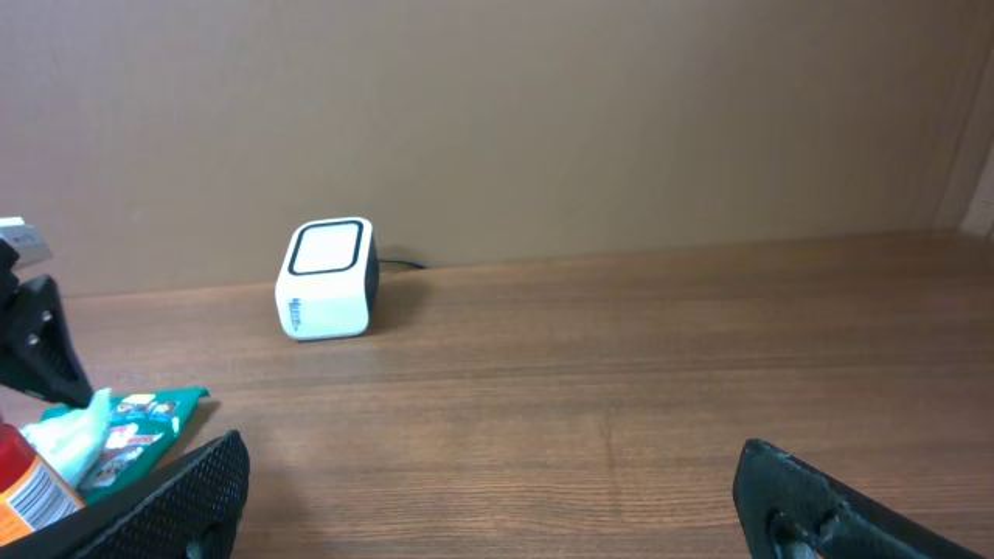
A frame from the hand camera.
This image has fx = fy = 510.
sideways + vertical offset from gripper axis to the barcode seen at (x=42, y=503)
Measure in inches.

left by 7.5, down by 4.0

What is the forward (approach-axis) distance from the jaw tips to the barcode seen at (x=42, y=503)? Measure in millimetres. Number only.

79

